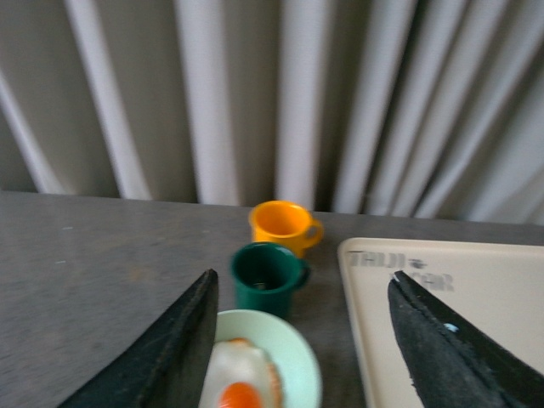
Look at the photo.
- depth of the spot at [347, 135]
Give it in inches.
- Maybe 19.4 inches.
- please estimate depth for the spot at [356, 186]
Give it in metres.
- Looks like 0.539 metres.
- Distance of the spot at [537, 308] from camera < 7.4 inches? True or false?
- False.
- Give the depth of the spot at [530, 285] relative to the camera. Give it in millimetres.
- The camera is 452 millimetres from the spot at [530, 285].
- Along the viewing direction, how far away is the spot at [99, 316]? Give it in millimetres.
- I'd estimate 378 millimetres.
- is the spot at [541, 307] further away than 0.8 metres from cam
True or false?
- False.
